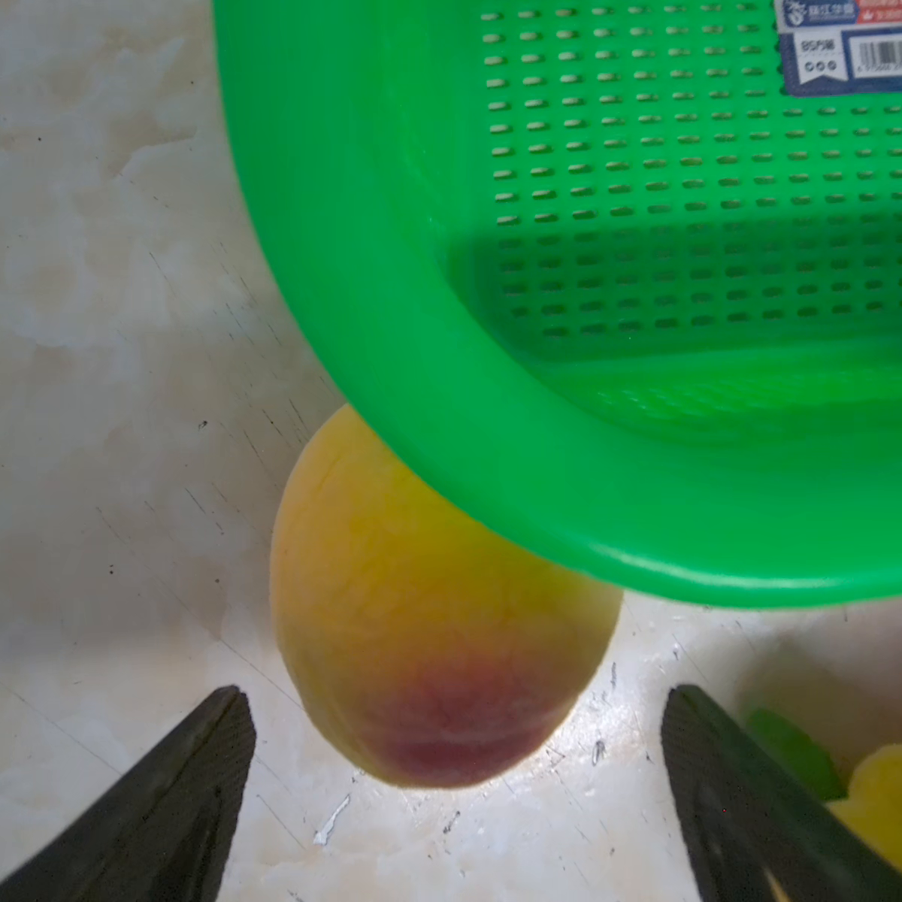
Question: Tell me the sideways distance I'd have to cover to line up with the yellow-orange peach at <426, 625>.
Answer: Left: 0.4 cm

